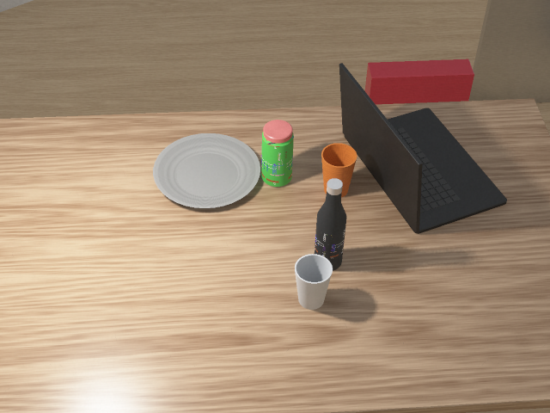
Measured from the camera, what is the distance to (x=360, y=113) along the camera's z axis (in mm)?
1992

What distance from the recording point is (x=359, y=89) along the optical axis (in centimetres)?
194.1

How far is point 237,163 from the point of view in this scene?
209.1 centimetres

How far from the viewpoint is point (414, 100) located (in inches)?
128.87

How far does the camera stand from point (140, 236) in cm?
193.9

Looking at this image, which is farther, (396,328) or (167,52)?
(167,52)

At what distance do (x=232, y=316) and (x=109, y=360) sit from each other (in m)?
0.26

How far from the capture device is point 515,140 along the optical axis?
2.17m

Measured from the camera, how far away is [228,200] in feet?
6.54

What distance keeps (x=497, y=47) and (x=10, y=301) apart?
7.658 feet

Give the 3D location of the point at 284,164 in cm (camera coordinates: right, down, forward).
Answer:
(2.2, -9.3, 199.5)

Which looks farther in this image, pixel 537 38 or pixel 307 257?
pixel 537 38

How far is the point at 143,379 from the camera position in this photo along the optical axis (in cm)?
169.2

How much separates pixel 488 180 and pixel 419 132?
21.5 centimetres

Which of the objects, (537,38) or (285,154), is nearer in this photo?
(285,154)

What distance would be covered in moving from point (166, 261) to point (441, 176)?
663mm

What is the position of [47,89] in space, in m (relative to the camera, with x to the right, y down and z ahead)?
(-0.950, -0.490, 3.731)

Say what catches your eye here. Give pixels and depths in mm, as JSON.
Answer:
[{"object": "jar", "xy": [277, 152], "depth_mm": 1963}, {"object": "plate", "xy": [206, 170], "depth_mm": 2075}]
